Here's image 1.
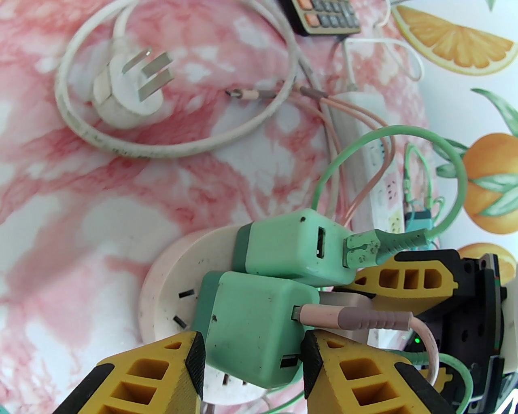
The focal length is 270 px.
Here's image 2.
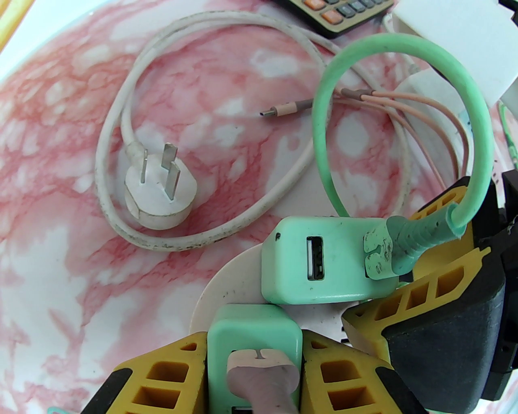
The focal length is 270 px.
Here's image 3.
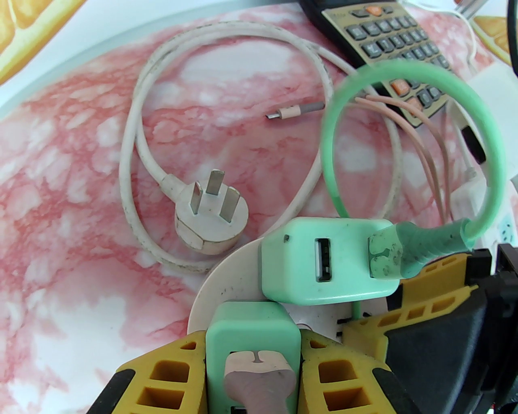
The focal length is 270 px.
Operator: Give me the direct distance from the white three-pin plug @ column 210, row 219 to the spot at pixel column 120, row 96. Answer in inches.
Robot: 4.3 inches
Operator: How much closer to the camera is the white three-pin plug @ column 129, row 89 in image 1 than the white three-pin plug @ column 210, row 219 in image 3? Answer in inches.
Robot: 1.0 inches
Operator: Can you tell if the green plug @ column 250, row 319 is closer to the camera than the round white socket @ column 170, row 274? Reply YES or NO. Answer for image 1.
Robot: YES
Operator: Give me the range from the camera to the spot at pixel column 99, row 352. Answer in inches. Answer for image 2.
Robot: 4.8 inches
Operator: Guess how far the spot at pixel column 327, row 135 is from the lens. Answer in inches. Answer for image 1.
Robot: 9.1 inches
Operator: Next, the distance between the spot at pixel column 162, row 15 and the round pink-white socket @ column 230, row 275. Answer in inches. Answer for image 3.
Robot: 9.2 inches
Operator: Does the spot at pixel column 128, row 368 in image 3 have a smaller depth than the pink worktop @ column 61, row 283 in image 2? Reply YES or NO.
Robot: YES
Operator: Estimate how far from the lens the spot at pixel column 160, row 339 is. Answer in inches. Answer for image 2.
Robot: 5.1 inches
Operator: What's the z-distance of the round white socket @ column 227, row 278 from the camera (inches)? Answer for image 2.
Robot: 4.0 inches
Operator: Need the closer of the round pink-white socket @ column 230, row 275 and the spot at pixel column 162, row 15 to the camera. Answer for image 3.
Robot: the round pink-white socket @ column 230, row 275
